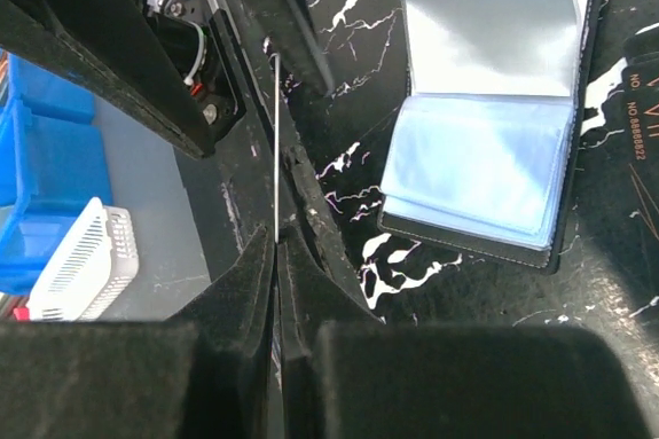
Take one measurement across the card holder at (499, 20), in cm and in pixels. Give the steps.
True span ≈ 9.5 cm
Opposite edges: (409, 78), (581, 107)
Span in the image = sqrt((581 - 409)^2 + (107 - 78)^2) = 174 px
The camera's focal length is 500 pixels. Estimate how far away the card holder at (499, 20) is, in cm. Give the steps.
Distance = focal length * true span / span in the image = 500 * 9.5 / 174 = 27.3 cm
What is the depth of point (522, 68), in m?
0.250
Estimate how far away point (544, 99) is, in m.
0.245
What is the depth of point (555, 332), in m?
0.033
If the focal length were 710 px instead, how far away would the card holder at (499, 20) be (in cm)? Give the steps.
Distance = focal length * true span / span in the image = 710 * 9.5 / 174 = 38.8 cm
